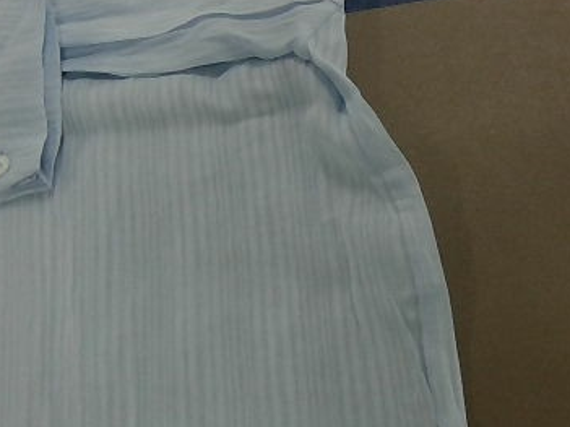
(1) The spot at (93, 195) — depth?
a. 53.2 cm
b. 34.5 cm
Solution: b
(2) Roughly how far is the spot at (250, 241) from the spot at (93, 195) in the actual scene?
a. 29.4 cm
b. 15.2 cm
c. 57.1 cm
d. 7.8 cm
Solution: d
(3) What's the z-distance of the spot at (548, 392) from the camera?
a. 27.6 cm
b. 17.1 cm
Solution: a
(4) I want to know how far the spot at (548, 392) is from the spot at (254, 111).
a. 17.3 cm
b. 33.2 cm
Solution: a
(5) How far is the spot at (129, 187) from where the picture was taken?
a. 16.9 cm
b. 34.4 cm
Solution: b
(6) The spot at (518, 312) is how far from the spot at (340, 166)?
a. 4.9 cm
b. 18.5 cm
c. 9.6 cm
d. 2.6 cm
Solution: c
